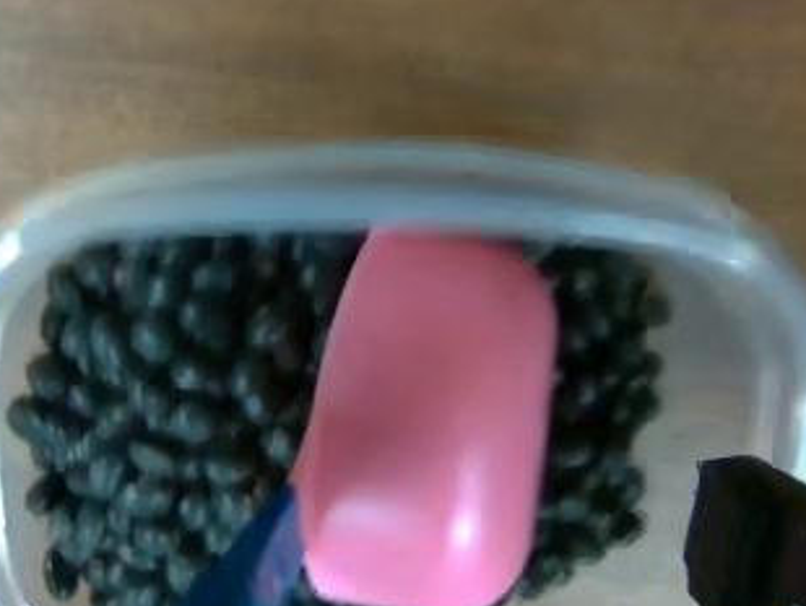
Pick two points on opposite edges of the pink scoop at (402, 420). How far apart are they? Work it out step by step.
Actual size ≈ 4.4 cm
Edge pixels: (312, 408), (546, 441)
Size in the image = √((546 − 312)² + (441 − 408)²) = 236 px
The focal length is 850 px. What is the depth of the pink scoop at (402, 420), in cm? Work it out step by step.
Distance from the camera = focal length × actual size / size in the image = 850 × 4.4 / 236 = 15.8 cm
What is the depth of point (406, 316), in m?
0.148
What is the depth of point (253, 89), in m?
0.208
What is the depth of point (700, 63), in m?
0.205
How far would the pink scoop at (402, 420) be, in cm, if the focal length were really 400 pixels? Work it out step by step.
Distance from the camera = focal length × actual size / size in the image = 400 × 4.4 / 236 = 7.5 cm
